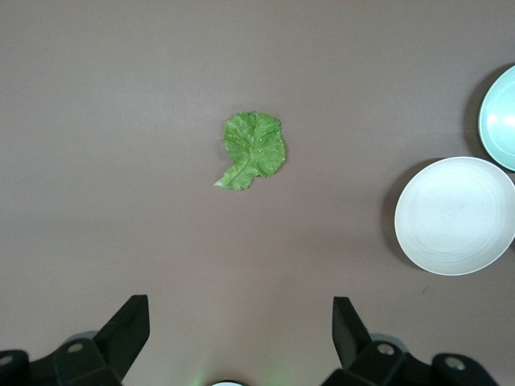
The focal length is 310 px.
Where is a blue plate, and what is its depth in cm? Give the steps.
Location: (497, 108)
Endpoints: (496, 80), (496, 162)
Size in the image = 162 - 80 = 82 px
Physical size ≈ 14.1 cm
Depth = focal length · physical size / size in the image = 310 · 14.1 / 82 = 53.3 cm
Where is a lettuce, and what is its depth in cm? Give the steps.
Location: (253, 138)
Endpoints: (247, 186), (259, 113)
Size in the image = √((259 - 247)² + (186 - 113)²) = 74 px
Physical size ≈ 14.0 cm
Depth = focal length · physical size / size in the image = 310 · 14.0 / 74 = 58.6 cm
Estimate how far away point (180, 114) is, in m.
0.60
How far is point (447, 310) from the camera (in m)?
0.63
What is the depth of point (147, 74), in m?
0.59
